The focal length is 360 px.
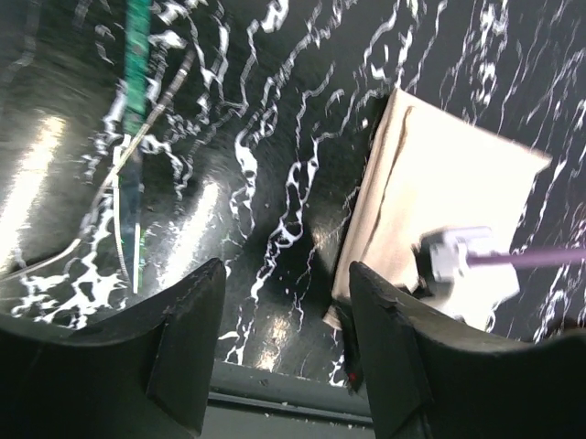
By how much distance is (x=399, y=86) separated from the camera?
1.137ft

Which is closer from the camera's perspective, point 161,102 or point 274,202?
point 161,102

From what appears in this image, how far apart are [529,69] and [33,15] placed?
1.596 feet

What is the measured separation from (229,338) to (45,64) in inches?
9.89

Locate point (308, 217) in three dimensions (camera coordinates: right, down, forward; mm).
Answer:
(13, -5, 333)

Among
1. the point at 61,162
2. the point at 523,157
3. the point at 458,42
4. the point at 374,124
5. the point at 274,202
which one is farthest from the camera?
the point at 523,157

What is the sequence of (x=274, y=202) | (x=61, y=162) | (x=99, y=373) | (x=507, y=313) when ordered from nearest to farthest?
(x=99, y=373) < (x=61, y=162) < (x=274, y=202) < (x=507, y=313)

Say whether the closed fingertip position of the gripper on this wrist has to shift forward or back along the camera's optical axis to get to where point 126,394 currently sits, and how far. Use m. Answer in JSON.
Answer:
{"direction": "back", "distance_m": 0.089}

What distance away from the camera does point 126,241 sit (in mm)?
272

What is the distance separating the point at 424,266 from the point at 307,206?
0.457 ft

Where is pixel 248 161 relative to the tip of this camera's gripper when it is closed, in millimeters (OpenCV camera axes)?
(-36, -71, 150)

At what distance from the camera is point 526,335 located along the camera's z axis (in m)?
0.522

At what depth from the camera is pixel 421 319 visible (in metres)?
0.086

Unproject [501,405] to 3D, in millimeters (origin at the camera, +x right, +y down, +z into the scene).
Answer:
(30, 26, 50)

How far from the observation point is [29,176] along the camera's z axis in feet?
0.784

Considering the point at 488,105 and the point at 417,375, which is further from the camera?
the point at 488,105

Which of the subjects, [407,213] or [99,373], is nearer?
[99,373]

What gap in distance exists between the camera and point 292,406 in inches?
14.68

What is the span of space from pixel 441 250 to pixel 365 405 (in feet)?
0.954

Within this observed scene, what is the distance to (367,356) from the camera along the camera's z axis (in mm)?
118

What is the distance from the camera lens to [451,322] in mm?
85

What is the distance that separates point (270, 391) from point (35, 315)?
0.218m

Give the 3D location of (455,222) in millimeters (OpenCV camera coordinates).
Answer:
(186, 0, 411)

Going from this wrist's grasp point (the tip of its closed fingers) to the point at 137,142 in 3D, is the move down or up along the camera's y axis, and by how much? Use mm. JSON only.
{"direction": "up", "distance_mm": 79}

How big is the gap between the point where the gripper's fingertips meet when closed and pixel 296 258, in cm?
18.7

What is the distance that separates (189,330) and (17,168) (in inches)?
8.64

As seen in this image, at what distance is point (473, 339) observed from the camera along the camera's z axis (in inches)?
2.77
